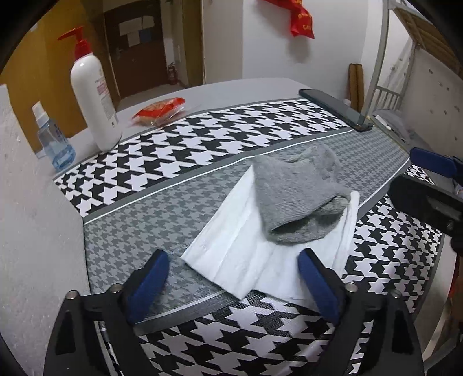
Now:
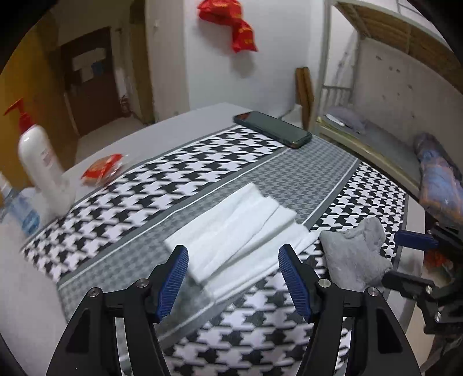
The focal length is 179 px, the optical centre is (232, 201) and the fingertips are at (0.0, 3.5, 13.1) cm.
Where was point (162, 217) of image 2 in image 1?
[230, 161]
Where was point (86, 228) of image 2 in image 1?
[133, 163]
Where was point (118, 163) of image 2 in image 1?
[179, 107]
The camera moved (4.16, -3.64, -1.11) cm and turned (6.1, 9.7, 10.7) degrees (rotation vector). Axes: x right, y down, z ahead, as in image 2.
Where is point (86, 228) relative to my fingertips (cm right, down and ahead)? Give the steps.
In image 1: (133, 163)
Lens distortion: too large to triangulate
Depth ≈ 17.3 cm
Right of the camera ≈ -19.0 cm
Down from the camera ≈ 3.5 cm
From the fingertips = (right, down, depth) - fingertips = (-19.0, 3.5, 17.3) - (0.0, 3.5, 13.1) = (-19.0, 0.0, 4.2) cm
If I closed now, would that point be between the fingertips? no
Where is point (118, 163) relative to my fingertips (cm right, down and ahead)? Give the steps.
In image 1: (179, 107)
Lens distortion: too large to triangulate
Depth ≈ 23.9 cm
Right of the camera ≈ -18.4 cm
Down from the camera ≈ -6.0 cm
From the fingertips = (right, down, depth) - fingertips = (-18.4, -6.0, 23.9) - (0.0, 3.5, 13.1) = (-18.4, -9.5, 10.8) cm
If I closed now, would that point be between the fingertips? no
